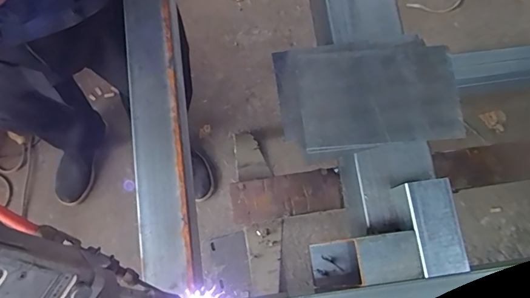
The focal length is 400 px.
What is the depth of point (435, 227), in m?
0.346
